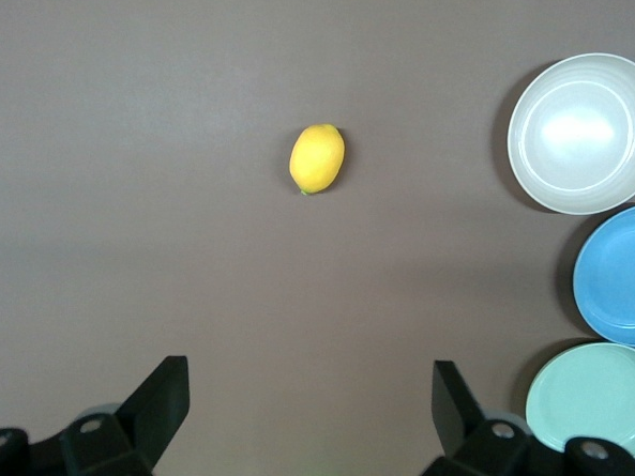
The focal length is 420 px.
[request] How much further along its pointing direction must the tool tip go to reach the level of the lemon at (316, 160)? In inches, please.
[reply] 13.3 inches
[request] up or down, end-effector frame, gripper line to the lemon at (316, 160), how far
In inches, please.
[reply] up 4.2 inches
